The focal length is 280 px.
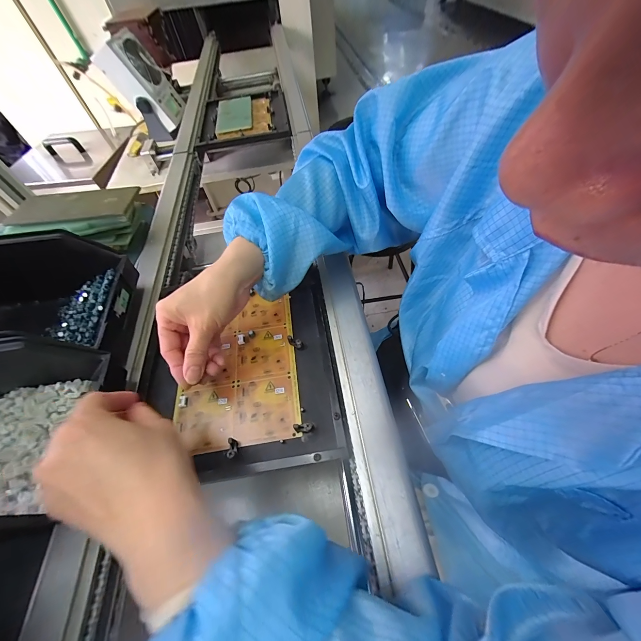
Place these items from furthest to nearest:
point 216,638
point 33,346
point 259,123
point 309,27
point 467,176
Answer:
point 309,27 > point 259,123 > point 33,346 > point 467,176 > point 216,638

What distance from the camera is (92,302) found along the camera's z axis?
359 mm

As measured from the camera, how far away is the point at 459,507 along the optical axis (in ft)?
1.228

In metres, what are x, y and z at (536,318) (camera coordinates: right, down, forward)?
(0.164, -0.002, 0.213)

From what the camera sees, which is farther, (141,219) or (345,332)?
(141,219)

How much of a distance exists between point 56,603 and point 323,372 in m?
0.298

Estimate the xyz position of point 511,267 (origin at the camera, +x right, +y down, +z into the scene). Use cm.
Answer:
(14.7, -4.1, 21.6)

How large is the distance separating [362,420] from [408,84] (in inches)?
12.85

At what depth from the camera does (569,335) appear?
189 mm

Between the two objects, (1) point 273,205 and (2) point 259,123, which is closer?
(1) point 273,205

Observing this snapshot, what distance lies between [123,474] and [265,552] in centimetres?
9.2

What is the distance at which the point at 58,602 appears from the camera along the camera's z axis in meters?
0.233

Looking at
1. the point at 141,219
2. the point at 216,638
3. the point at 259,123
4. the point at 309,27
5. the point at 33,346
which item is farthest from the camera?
the point at 309,27

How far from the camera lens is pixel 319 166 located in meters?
0.321

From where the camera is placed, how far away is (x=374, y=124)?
0.943 feet

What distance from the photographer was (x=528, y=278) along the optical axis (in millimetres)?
203

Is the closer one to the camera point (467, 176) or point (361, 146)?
point (467, 176)

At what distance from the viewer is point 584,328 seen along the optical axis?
7.01 inches

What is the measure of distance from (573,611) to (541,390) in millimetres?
145

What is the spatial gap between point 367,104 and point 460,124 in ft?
0.340

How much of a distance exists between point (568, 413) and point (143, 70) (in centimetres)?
125.8

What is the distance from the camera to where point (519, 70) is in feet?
0.626

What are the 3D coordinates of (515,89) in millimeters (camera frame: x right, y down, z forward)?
(134, -158, 192)
